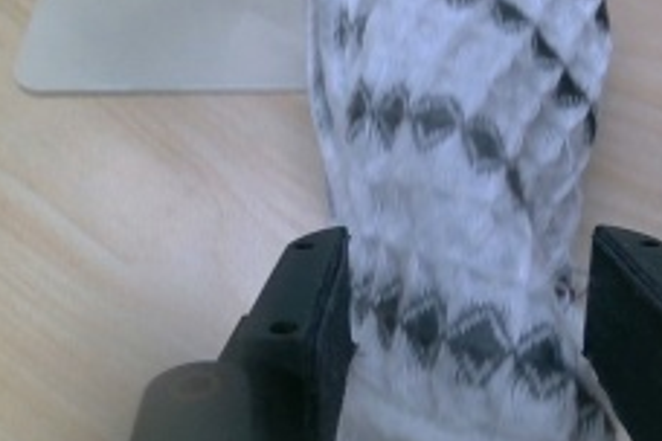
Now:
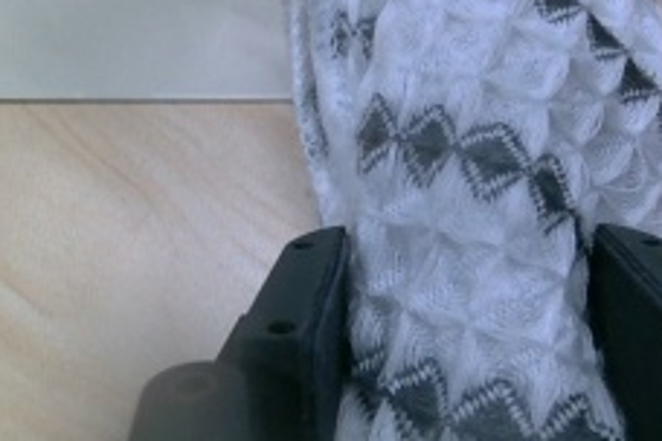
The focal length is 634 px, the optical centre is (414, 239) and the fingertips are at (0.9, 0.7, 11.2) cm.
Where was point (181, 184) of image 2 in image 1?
[223, 158]
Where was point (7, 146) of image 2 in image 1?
[84, 130]
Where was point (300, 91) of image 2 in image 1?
[312, 76]
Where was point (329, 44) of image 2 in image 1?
[333, 38]
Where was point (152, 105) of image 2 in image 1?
[197, 96]
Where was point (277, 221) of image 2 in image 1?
[299, 188]
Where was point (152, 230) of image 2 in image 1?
[202, 195]
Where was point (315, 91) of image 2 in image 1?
[322, 76]
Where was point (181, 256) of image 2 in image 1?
[225, 215]
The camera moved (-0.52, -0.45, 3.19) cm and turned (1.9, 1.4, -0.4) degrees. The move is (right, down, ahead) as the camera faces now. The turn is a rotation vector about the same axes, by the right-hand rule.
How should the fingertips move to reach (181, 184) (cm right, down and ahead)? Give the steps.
Match in image 1: (223, 158)
Lens distortion: small
With the camera's turn undone = (223, 158) rotated by (-1.9, -1.4, 0.4) degrees = (207, 177)
Disparity in x = 207 - 181 = 26 px
Pixels from centre = 207 - 414 = -207 px
Depth = (focal length × move right - pixels from centre × move ahead) / disparity = (634 × (-0.52) - (-207) × 3.19) / 26 = (-329.68 - (-660.33)) / 26 = 330.65 / 26 = 12.7 cm
Right of the camera = (x - centre x) × depth / focal length = (181 - 414) × 12.7 / 634 = -4.7 cm
Down from the camera = (y - centre y) × depth / focal length = (184 - 239) × 12.7 / 634 = -1.1 cm
From the fingertips = (right, down, depth) - fingertips = (-4.7, -1.1, 12.7) - (0.9, 0.7, 11.2) = (-5.6, -1.8, 1.5) cm
Between the fingers? no
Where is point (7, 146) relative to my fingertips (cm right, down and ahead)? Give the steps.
Match in image 1: (84, 130)
Lens distortion: small
With the camera's turn undone = (84, 130) rotated by (-1.9, -1.4, 0.4) degrees = (67, 148)
Disparity in x = 67 - 7 = 60 px
Pixels from centre = 67 - 414 = -347 px
Depth = (focal length × move right - pixels from centre × move ahead) / disparity = (634 × (-0.52) - (-347) × 3.19) / 60 = (-329.68 - (-1106.93)) / 60 = 777.25 / 60 = 13.0 cm
Right of the camera = (x - centre x) × depth / focal length = (7 - 414) × 13.0 / 634 = -8.3 cm
Down from the camera = (y - centre y) × depth / focal length = (146 - 239) × 13.0 / 634 = -1.9 cm
From the fingertips = (right, down, depth) - fingertips = (-8.3, -1.9, 13.0) - (0.9, 0.7, 11.2) = (-9.2, -2.6, 1.8) cm
Between the fingers? no
